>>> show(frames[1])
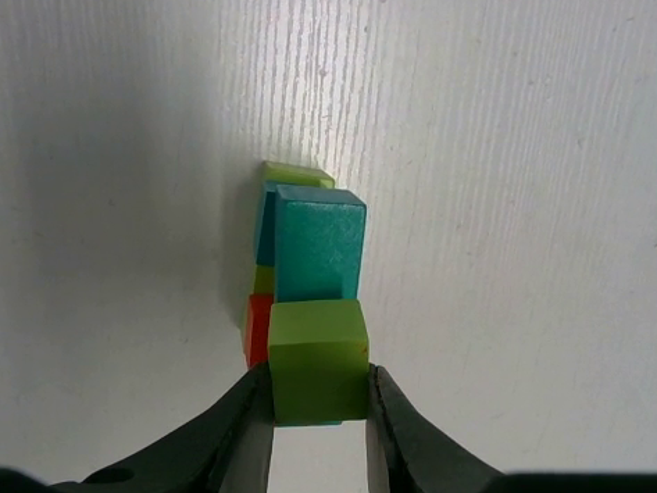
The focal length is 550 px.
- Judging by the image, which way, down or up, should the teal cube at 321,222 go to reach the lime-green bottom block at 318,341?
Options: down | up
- down
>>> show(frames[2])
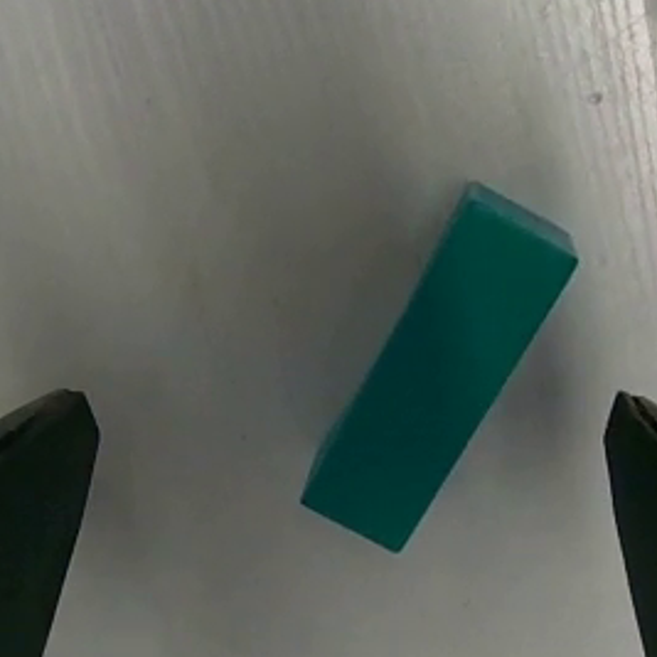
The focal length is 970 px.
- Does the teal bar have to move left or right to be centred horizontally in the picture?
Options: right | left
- left
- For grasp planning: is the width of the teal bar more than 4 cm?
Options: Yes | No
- No
